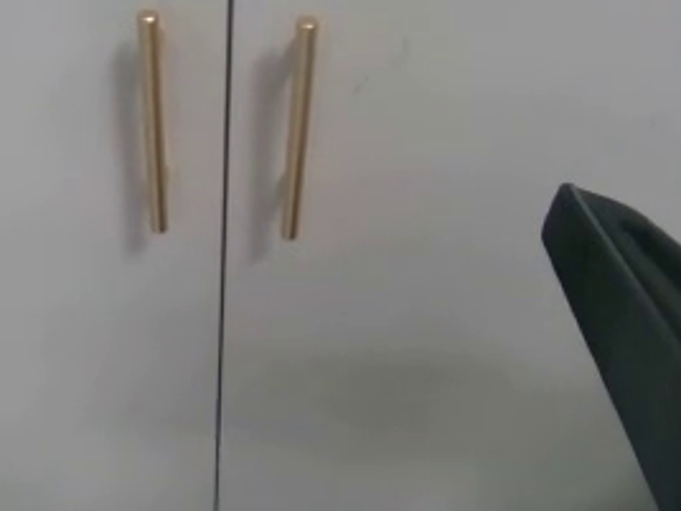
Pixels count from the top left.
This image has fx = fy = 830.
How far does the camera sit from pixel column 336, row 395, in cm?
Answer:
63.7cm, roughly.
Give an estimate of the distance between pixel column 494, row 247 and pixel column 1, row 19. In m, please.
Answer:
They're about 0.321m apart.
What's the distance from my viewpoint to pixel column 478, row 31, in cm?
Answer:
Its depth is about 43.1cm.
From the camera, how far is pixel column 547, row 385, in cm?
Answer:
Roughly 64.9cm from the viewpoint.
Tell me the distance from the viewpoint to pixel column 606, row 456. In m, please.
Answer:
Pixel column 606, row 456 sits about 0.728m away.
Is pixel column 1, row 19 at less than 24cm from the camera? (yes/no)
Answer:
No.
